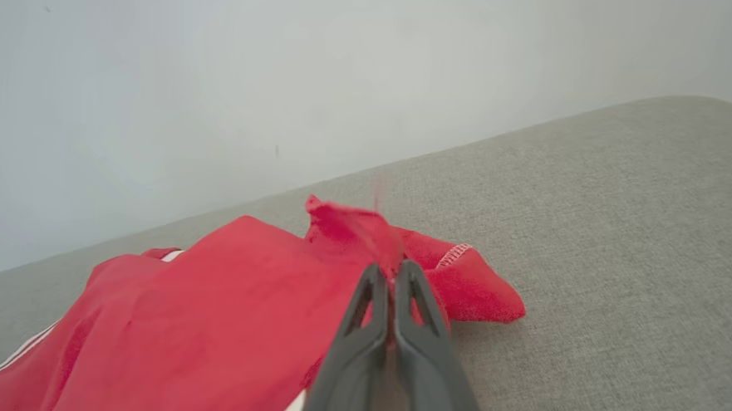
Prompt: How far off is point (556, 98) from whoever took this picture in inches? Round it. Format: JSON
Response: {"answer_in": 21}

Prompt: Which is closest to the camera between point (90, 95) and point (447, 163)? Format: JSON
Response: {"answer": "point (447, 163)"}

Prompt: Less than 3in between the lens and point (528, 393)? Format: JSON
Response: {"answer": false}

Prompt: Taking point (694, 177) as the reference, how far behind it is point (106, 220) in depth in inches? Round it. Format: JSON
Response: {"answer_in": 16}

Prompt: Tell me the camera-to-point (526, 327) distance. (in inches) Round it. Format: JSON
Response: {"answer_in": 8}

